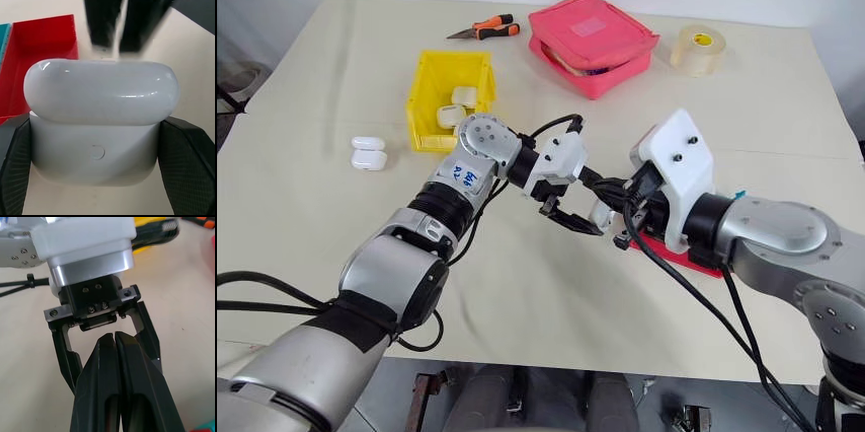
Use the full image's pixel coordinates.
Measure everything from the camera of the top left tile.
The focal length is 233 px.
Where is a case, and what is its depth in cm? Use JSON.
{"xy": [98, 119], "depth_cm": 7.9}
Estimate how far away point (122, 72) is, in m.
0.081
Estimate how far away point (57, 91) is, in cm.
7.7
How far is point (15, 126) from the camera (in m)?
0.083
